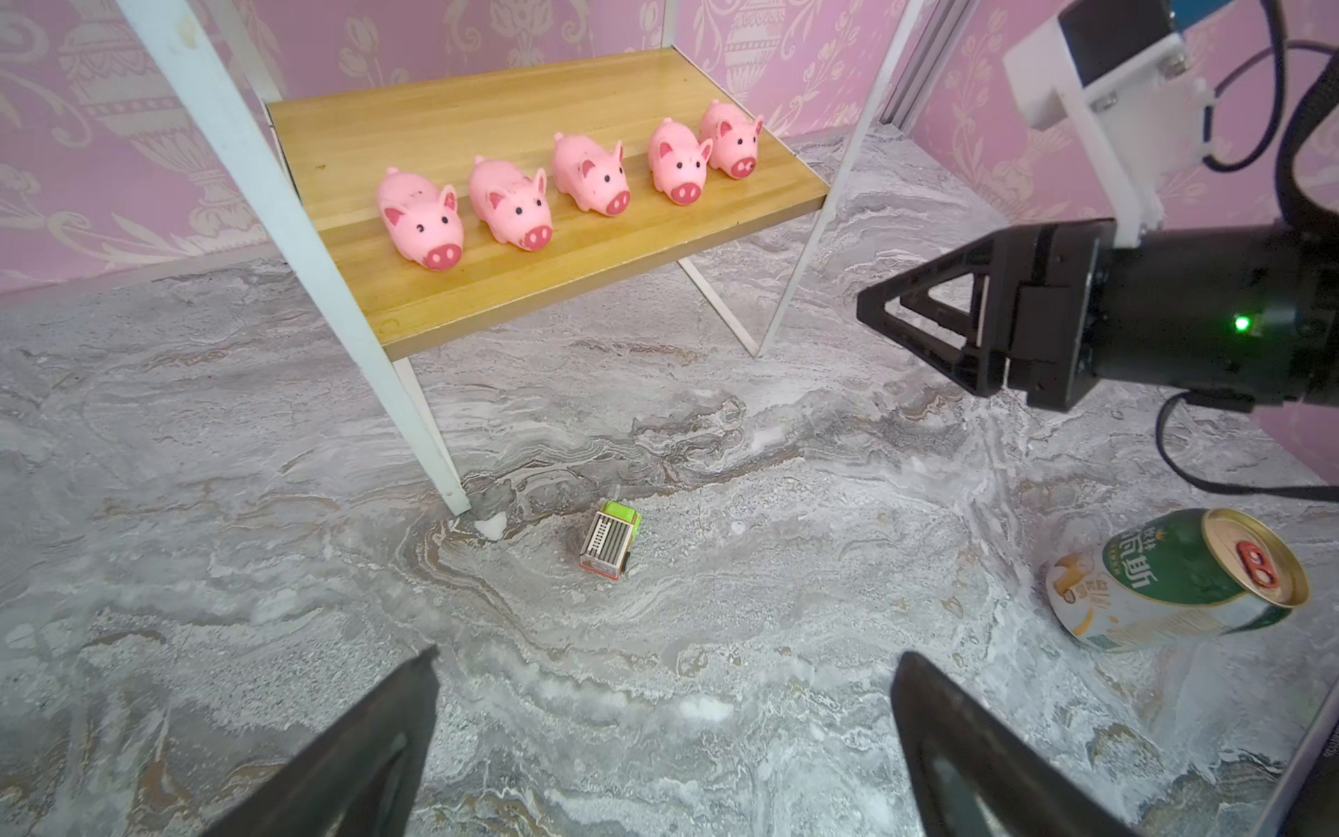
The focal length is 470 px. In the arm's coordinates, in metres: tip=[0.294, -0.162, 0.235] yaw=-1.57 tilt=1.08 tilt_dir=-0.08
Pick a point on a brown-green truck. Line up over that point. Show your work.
Brown-green truck: pixel (610, 543)
Going straight down, the gripper lands at: (607, 728)
Error right in the picture ≈ -0.006 m
Error up in the picture ≈ 0.092 m
Picture right, in the arm's axes = (cos(yaw), sin(yaw)) = (cos(-1.57), sin(-1.57)) = (0.001, -1.000)
Picture up, in the arm's axes = (-sin(yaw), cos(yaw)) = (1.000, 0.001)
Move = error right * picture right + error up * picture up = -0.006 * (0.001, -1.000) + 0.092 * (1.000, 0.001) = (0.092, 0.006) m
Goal = tip + move = (0.294, -0.162) + (0.092, 0.006) = (0.386, -0.156) m
Distance to move = sqrt(0.092^2 + 0.006^2) = 0.092 m
Lined up before the move (within 0.02 m)? 0.092 >= 0.02, so no
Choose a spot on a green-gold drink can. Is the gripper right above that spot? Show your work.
Green-gold drink can: pixel (1174, 580)
Going straight down, the gripper lands at: (607, 728)
Error right in the picture ≈ 0.327 m
Error up in the picture ≈ 0.068 m
Picture right, in the arm's axes = (cos(yaw), sin(yaw)) = (cos(-1.57), sin(-1.57)) = (0.001, -1.000)
Picture up, in the arm's axes = (-sin(yaw), cos(yaw)) = (1.000, 0.001)
Move = error right * picture right + error up * picture up = 0.327 * (0.001, -1.000) + 0.068 * (1.000, 0.001) = (0.068, -0.327) m
Goal = tip + move = (0.294, -0.162) + (0.068, -0.327) = (0.362, -0.489) m
Distance to move = sqrt(0.068^2 + (-0.327)^2) = 0.334 m
Lined up (within 0.02 m)? 0.334 >= 0.02, so no
